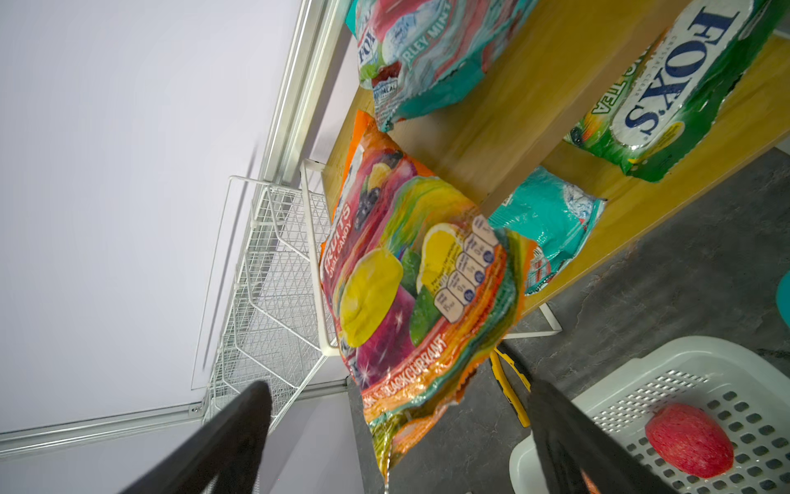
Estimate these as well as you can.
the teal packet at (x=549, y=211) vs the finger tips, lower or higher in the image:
higher
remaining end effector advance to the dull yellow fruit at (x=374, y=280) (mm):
47
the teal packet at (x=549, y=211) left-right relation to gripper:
right
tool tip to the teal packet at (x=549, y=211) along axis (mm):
159
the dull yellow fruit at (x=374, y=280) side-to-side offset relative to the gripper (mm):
10 left
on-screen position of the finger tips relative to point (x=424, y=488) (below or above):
above
